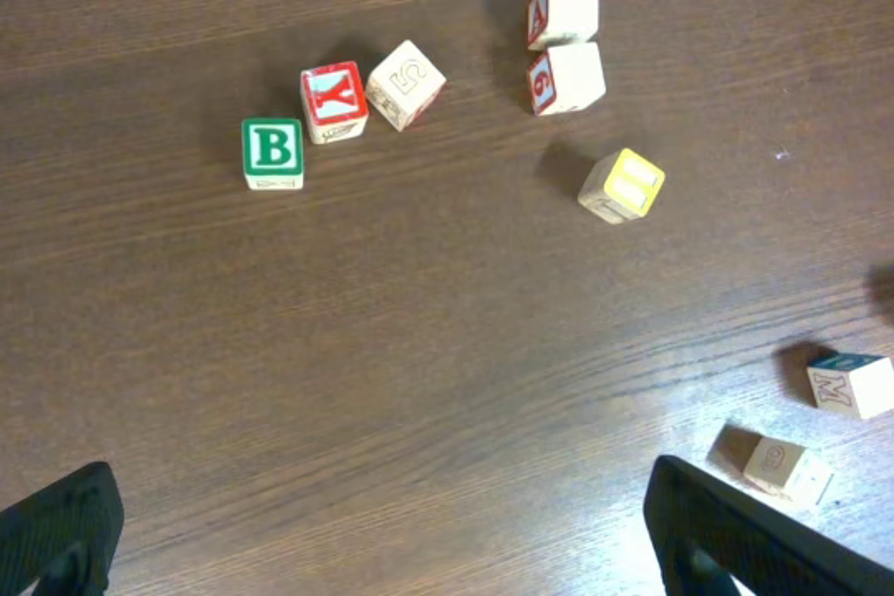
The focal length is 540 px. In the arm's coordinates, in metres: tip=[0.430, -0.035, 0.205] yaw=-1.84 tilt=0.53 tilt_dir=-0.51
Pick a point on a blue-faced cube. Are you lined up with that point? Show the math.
Blue-faced cube: at (851, 378)
Spot straight below the gripper: (334, 379)
Offset right in the image ≈ 0.312 m
Offset up in the image ≈ 0.000 m
Image right, in the arm's axes = (cos(yaw), sin(yaw)) = (cos(-1.84), sin(-1.84)) = (-0.266, -0.964)
Image up, in the arm's axes = (-sin(yaw), cos(yaw)) = (0.964, -0.266)
Move = offset right × image right + offset up × image up = 0.312 × (-0.266, -0.964) + 0.000 × (0.964, -0.266) = (-0.083, -0.301) m
New position = tip + move = (0.430, -0.035) + (-0.083, -0.301) = (0.347, -0.336) m
Length of the move = √((-0.083)² + (-0.301)²) = 0.312 m
Lined up (within 0.02 m)? 0.312 ≥ 0.02, so no
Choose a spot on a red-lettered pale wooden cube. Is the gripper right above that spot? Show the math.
Red-lettered pale wooden cube: at (568, 83)
Spot straight below the gripper: (334, 379)
Offset right in the image ≈ 0.128 m
Offset up in the image ≈ 0.168 m
Image right, in the arm's axes = (cos(yaw), sin(yaw)) = (cos(-1.84), sin(-1.84)) = (-0.266, -0.964)
Image up, in the arm's axes = (-sin(yaw), cos(yaw)) = (0.964, -0.266)
Move = offset right × image right + offset up × image up = 0.128 × (-0.266, -0.964) + 0.168 × (0.964, -0.266) = (0.128, -0.168) m
New position = tip + move = (0.430, -0.035) + (0.128, -0.168) = (0.558, -0.203) m
Length of the move = √(0.128² + (-0.168)²) = 0.211 m
Lined up (within 0.02 m)? 0.211 ≥ 0.02, so no
